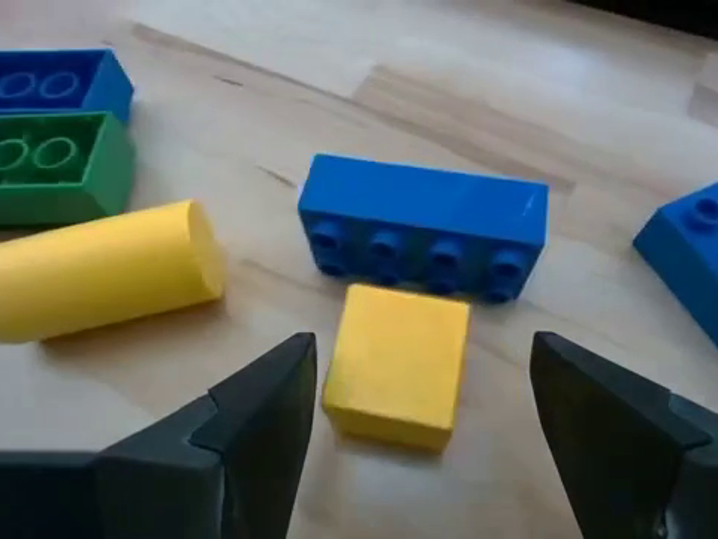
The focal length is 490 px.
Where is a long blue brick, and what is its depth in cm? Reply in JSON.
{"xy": [424, 220], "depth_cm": 12.4}
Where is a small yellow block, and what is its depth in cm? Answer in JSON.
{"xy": [397, 364], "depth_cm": 11.0}
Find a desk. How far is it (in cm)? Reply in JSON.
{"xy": [548, 135], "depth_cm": 17.7}
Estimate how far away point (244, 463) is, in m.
0.065
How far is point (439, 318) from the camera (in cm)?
11.5
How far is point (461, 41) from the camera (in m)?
0.204
